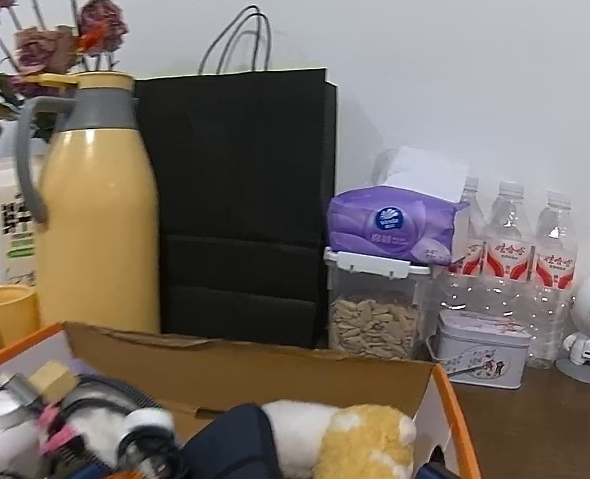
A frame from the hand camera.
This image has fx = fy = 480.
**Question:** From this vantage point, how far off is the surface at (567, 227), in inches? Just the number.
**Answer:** 21.2

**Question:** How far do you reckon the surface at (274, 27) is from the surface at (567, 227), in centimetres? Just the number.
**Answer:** 45.9

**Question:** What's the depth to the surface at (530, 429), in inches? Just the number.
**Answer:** 15.3

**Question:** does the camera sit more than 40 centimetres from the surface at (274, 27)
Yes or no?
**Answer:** Yes.

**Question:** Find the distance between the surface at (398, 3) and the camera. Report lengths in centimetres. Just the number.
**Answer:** 58.5

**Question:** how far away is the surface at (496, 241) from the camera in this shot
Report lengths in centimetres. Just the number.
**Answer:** 55.6

